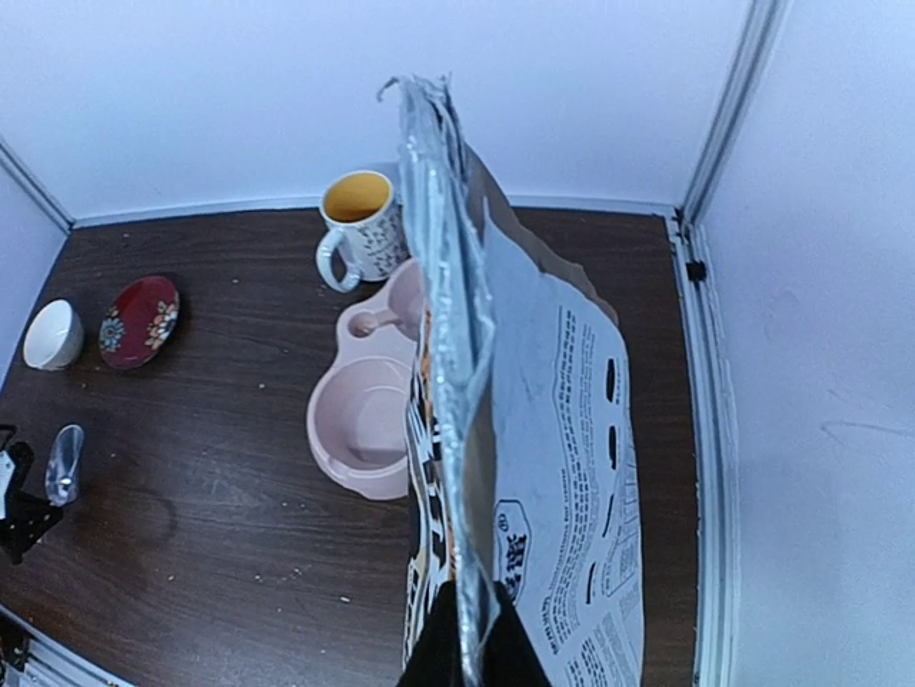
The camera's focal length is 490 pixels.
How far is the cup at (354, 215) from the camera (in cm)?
60.8
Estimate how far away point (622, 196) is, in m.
0.661
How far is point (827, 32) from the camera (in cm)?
28.6
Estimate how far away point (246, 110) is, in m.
0.570
